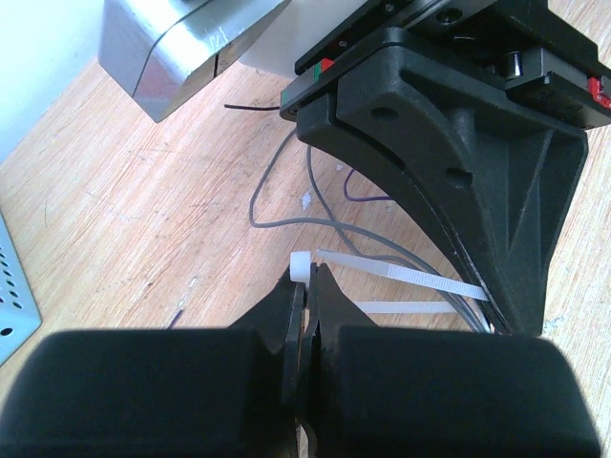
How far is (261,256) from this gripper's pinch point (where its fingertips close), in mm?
124

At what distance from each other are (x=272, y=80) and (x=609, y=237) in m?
0.29

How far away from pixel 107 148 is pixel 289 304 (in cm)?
39.5

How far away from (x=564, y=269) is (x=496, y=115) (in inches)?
5.14

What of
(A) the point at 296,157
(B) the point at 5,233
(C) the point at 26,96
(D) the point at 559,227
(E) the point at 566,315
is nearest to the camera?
(D) the point at 559,227

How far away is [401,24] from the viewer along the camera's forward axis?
0.10m

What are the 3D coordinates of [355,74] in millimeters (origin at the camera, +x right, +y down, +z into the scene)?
(14, -44, 104)

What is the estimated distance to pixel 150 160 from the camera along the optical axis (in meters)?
0.37

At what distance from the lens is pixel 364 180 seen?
26.7cm

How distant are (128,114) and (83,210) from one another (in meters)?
0.12

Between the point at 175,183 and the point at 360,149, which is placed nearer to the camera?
the point at 360,149

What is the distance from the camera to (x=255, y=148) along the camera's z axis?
323 millimetres

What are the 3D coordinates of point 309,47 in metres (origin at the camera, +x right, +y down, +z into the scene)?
(0.001, -0.059, 0.120)

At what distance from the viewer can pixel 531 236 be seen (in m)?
0.13

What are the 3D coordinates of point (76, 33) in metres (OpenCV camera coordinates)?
(-0.344, -0.296, 0.556)

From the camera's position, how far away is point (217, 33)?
8.5 centimetres

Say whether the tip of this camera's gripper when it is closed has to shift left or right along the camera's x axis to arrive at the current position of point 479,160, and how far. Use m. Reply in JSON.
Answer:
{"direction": "right", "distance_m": 0.061}

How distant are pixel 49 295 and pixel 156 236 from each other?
11.9cm

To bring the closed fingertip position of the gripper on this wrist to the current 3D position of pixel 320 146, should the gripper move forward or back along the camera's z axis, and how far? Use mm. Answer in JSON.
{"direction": "back", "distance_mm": 22}

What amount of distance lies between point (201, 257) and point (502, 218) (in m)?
0.22

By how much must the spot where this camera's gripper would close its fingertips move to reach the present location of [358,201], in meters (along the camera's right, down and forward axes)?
(0.043, -0.038, 0.112)

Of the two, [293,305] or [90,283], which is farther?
[90,283]

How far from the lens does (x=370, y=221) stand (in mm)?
250

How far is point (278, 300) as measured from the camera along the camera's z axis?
0.331 ft

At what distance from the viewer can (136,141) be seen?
39.4 cm

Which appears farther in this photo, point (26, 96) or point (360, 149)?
point (26, 96)

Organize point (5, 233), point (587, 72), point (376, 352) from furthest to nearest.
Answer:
point (5, 233) → point (587, 72) → point (376, 352)
